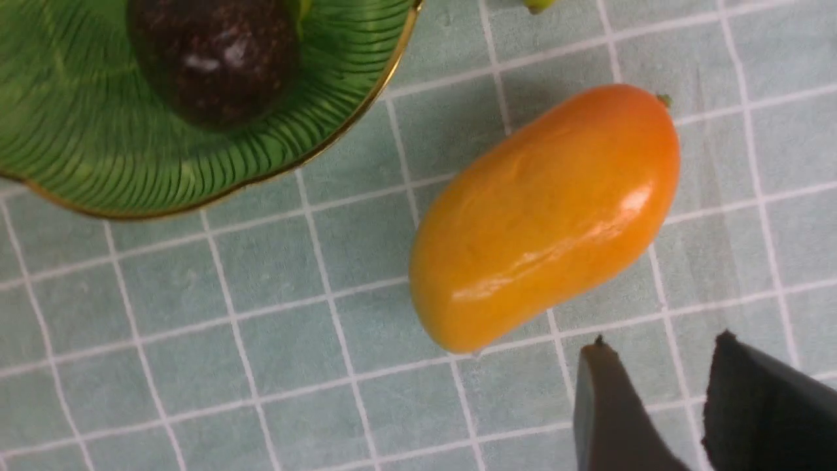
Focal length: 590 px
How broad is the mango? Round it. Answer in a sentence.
My estimate is 6 centimeters.
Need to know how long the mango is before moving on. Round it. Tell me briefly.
Roughly 12 centimeters at its longest.
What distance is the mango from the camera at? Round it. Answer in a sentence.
It's about 21 centimeters away.
